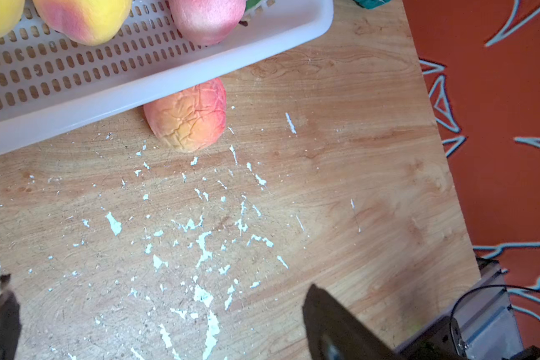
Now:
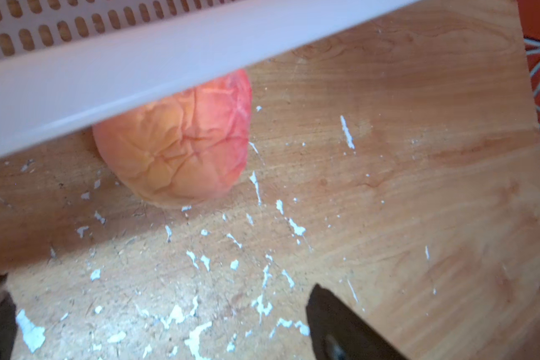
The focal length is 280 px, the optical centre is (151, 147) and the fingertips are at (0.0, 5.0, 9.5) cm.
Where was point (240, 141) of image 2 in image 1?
[220, 112]
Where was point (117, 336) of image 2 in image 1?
[158, 232]
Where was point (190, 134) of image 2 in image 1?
[198, 108]
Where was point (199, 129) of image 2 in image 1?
[202, 106]
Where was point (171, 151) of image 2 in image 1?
[189, 117]
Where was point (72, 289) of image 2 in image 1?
[134, 203]
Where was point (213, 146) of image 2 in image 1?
[209, 113]
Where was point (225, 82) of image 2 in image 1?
[212, 86]
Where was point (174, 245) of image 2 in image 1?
[187, 184]
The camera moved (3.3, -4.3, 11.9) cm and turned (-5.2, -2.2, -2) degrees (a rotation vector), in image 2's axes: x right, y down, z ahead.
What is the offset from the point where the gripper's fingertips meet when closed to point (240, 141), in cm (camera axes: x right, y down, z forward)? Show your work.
Match in image 1: (220, 112)
Lens distortion: small, but non-square pixels can throw off triangulation
Depth ~ 10.6 cm
Right of the camera = (x - centre x) * depth / focal length = (240 - 151) * 10.6 / 280 = 3.4 cm
Down from the camera = (y - centre y) * depth / focal length = (141 - 147) * 10.6 / 280 = -0.2 cm
Offset = (right, down, depth) - fingertips = (3.4, -0.2, 10.6) - (0.0, 5.0, 9.5) = (3.4, -5.2, 1.1) cm
Between the fingers? no
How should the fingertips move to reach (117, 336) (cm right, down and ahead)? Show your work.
Match in image 1: (158, 232)
Lens distortion: small
With the camera's turn undone = (158, 232) rotated by (5.2, 2.2, 2) degrees = (166, 205)
Disparity in y = 205 - 336 = -131 px
Pixels from centre = 205 - 147 = 58 px
Depth = (focal length * move down - pixels from centre * move ahead) / disparity = (280 * (-4.3) - 58 * 11.9) / (-131) = (-1204 - 690.2) / (-131) = -1894.2 / (-131) = 14.5 cm
Right of the camera ~ -1.8 cm
Down from the camera ~ 9.2 cm
Offset = (right, down, depth) - fingertips = (-1.8, 9.2, 14.5) - (0.0, 5.0, 9.5) = (-1.8, 4.2, 5.0) cm
Between the fingers? no
